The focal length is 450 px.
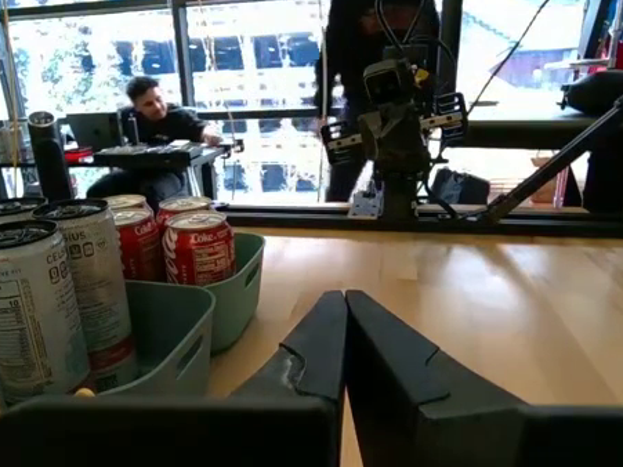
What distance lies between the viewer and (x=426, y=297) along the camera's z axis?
1.808 feet

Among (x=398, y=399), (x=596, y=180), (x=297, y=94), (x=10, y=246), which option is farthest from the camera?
(x=297, y=94)

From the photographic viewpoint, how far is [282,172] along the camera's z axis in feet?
8.747

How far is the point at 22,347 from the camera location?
0.274 m

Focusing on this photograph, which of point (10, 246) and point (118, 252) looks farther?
point (118, 252)

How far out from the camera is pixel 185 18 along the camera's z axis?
2486 mm

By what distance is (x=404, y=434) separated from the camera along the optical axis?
0.202 ft

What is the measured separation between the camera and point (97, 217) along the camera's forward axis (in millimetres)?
330

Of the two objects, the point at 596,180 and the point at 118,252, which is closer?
the point at 118,252

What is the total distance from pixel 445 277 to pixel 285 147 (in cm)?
211.4

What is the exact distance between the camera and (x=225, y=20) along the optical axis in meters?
2.450

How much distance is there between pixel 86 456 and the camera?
35 millimetres

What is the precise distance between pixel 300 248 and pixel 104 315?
16.02 inches

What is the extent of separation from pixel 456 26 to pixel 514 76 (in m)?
1.772

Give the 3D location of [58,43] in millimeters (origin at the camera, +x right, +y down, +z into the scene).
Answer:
(-1534, -1152, 2621)

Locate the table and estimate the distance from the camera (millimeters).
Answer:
(452,286), 581 millimeters

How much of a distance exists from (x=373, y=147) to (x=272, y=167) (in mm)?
2148

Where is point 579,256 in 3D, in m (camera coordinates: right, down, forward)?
(0.391, 0.034, 0.669)
